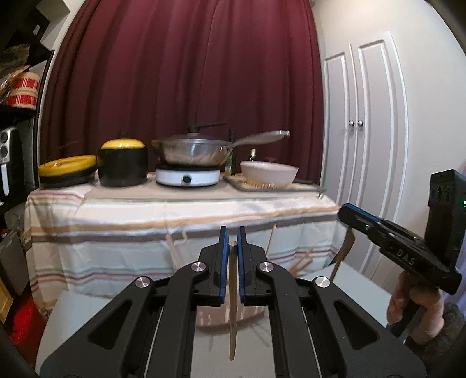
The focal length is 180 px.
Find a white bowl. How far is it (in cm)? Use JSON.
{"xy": [261, 172], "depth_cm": 61.8}
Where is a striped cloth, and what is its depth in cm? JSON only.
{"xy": [89, 247], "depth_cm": 39.2}
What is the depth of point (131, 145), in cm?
54.5
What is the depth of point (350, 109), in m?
0.85
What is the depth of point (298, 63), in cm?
88.4
